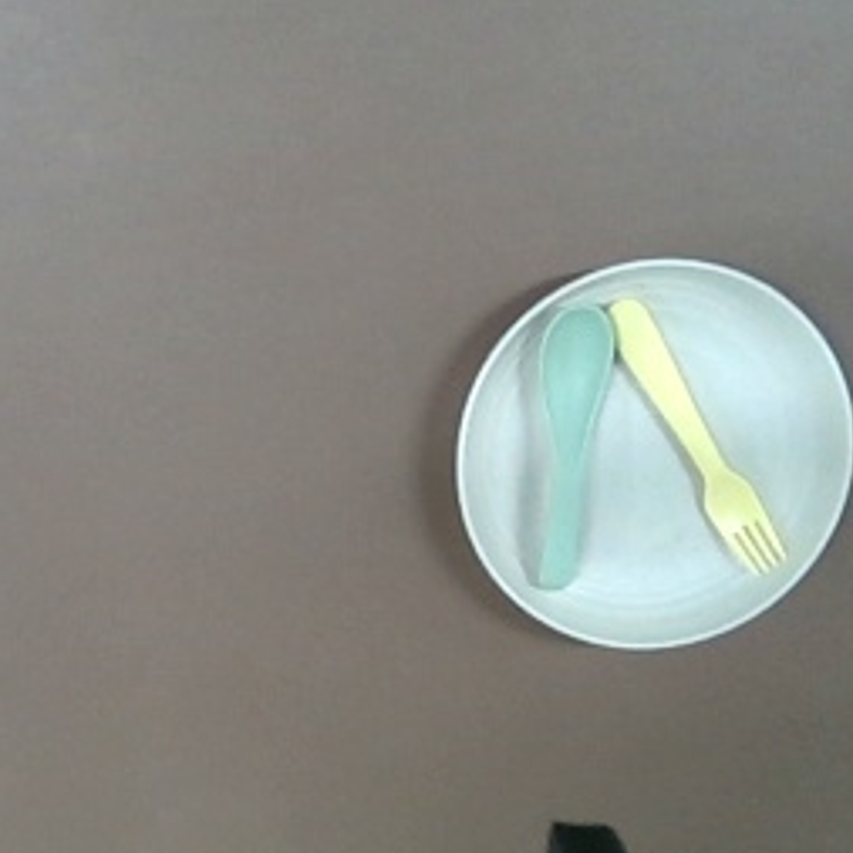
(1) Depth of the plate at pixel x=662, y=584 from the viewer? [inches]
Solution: 26.7
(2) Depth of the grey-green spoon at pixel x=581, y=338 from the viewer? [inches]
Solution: 25.4
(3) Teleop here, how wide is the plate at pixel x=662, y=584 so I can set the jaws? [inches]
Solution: 7.7
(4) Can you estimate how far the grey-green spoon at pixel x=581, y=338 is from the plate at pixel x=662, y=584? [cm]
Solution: 14.0
